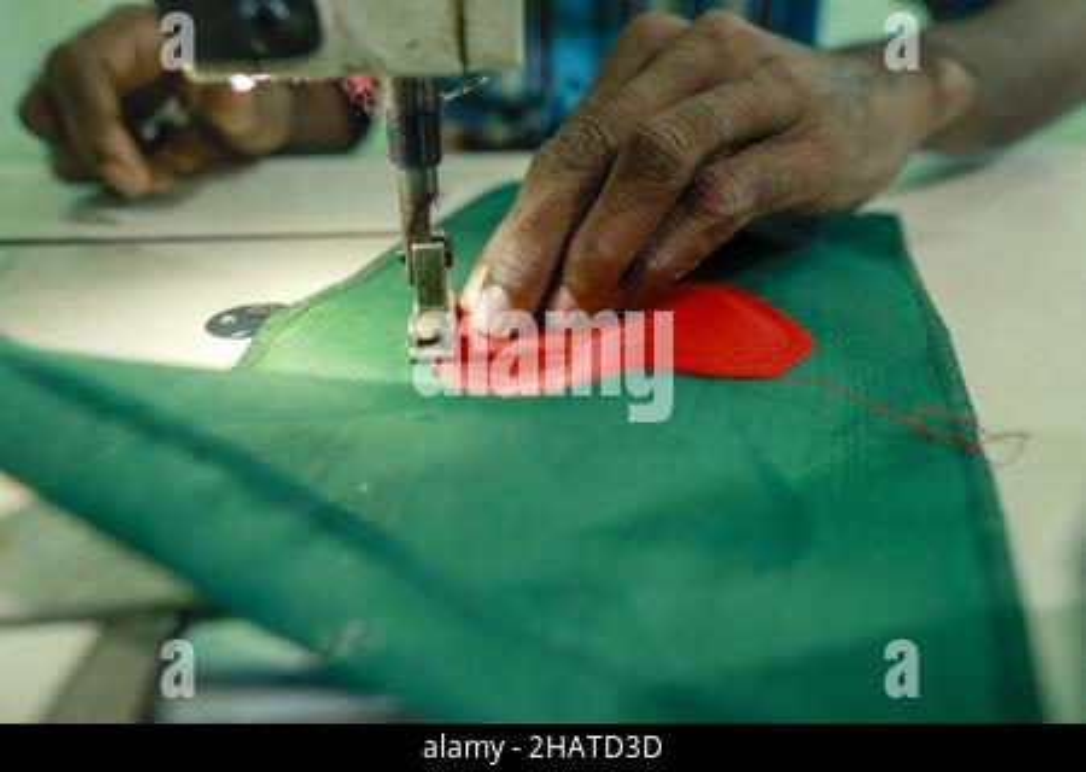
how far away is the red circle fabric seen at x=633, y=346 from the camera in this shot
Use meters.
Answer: The depth is 0.46m.
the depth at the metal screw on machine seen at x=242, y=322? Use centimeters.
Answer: 50cm, roughly.
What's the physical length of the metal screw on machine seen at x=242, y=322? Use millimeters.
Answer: around 26mm
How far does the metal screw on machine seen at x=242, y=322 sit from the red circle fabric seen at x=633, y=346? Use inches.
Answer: They're about 5in apart.
